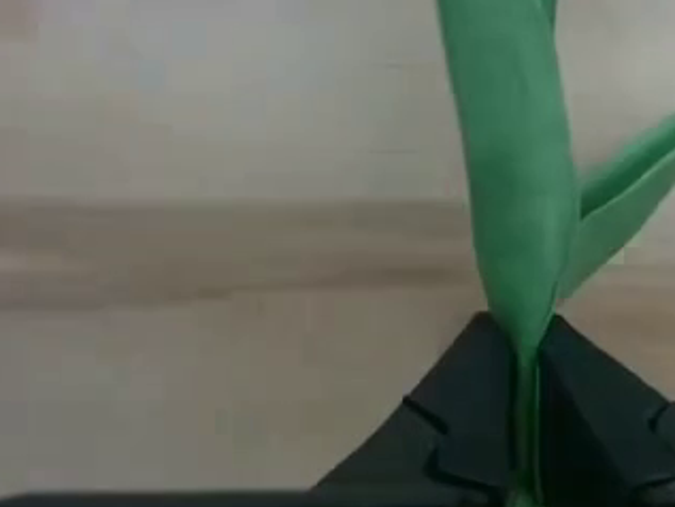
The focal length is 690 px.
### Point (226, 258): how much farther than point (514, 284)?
4.4 centimeters

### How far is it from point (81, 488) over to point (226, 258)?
5.3 centimeters

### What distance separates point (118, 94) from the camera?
14.7 centimeters

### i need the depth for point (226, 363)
14.6 centimeters

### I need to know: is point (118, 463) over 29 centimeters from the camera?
no

